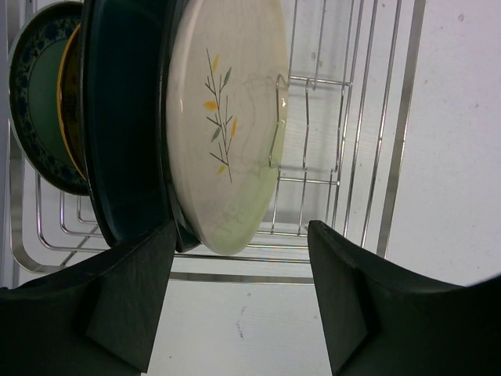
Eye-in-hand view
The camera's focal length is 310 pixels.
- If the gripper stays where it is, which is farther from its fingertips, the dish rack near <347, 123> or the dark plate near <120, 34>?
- the dish rack
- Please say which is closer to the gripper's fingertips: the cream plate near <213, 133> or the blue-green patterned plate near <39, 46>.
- the cream plate
